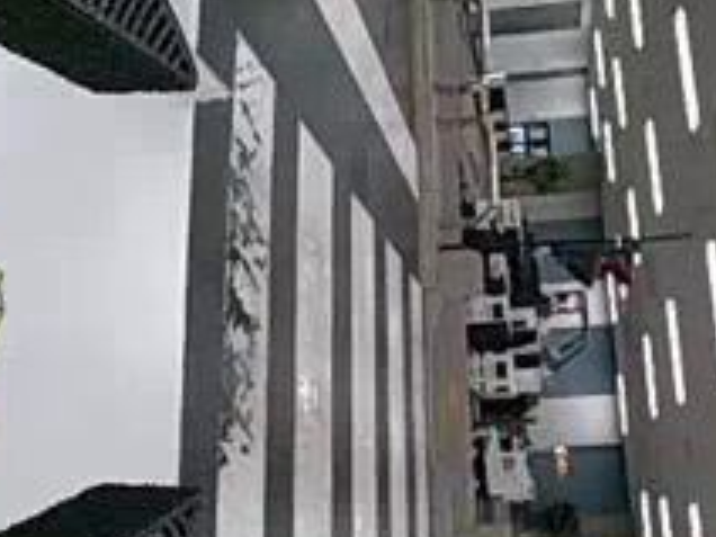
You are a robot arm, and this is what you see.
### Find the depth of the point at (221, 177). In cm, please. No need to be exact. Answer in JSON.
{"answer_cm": 271}

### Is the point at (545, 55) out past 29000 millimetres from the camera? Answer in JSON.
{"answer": false}

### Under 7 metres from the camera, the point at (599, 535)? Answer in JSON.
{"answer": false}

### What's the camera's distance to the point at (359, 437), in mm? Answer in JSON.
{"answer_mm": 4282}

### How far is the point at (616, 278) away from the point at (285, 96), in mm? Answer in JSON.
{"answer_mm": 4184}

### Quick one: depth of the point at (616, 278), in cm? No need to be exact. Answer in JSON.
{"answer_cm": 653}

